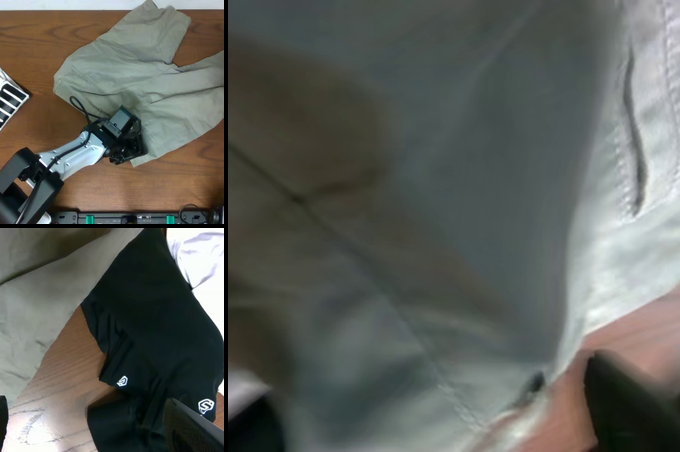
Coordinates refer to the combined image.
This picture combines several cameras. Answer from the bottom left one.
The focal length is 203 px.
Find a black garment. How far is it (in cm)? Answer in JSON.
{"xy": [162, 334], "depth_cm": 25.9}
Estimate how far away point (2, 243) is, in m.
0.29
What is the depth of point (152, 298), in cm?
27.2
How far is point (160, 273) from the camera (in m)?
0.28
